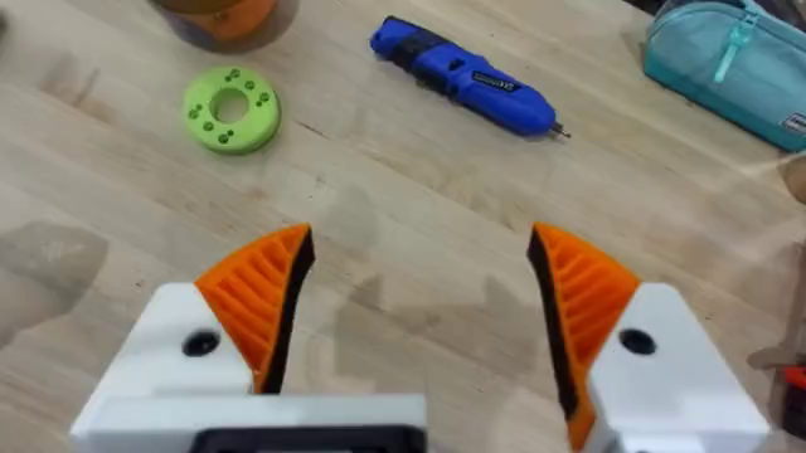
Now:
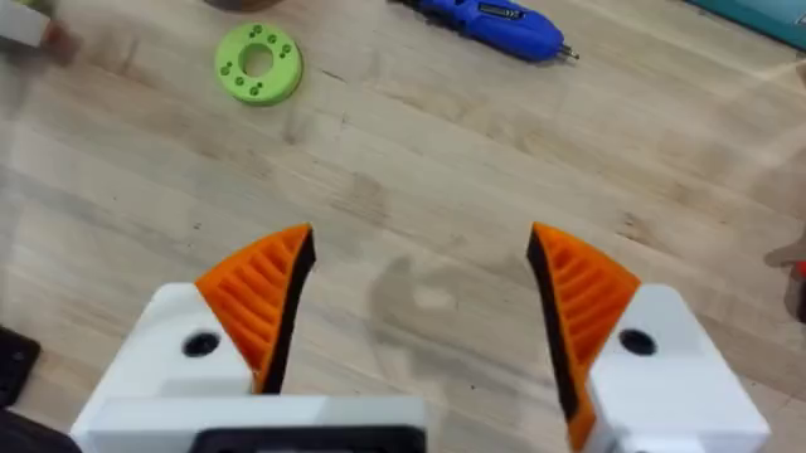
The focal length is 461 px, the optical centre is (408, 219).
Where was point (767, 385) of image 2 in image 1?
out of view
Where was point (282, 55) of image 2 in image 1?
[259, 104]
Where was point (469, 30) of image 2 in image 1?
[461, 97]
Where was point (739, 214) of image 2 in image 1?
[723, 311]
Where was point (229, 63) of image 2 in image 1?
[199, 106]
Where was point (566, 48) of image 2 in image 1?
[557, 126]
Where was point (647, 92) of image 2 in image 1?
[635, 177]
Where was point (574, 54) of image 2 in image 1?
[566, 133]
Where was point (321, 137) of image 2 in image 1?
[293, 195]
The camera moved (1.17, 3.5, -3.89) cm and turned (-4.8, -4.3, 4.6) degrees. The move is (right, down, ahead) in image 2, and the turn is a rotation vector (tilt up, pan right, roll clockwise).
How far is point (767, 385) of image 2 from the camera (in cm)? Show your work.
Match in image 1: out of view, so can't triangulate
Depth by eye ≈ 49.9 cm
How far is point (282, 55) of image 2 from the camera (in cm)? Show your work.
Match in image 1: (259, 104)
Lens distortion: small
Without the rotation = (259, 104) rotated by (4.8, 4.3, -4.6) degrees = (283, 76)
Parallax in y = 76 - 55 = 21 px
Pixels from centre = 76 - 219 = -143 px
Depth = (focal length * move down - pixels from centre * move ahead) / parallax = (461 * 3.5 - (-143) * (-3.89)) / 21 = (1613.5 - 556.27) / 21 = 1057.23 / 21 = 50.3 cm
